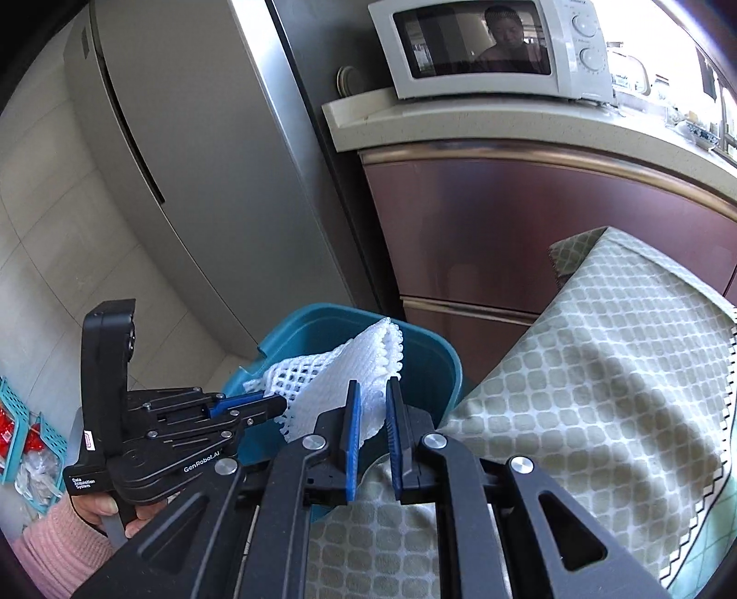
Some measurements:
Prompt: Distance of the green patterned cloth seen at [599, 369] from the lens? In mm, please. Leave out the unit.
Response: 112

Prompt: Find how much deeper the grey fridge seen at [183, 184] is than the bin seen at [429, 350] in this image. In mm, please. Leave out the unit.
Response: 227

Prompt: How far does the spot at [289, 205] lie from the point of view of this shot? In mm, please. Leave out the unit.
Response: 410

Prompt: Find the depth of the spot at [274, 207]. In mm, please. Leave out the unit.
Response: 425

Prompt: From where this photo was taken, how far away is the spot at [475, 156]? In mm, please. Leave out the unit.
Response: 319

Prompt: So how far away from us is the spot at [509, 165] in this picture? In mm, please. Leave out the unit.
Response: 305

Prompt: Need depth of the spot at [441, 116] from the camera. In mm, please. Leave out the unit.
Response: 294

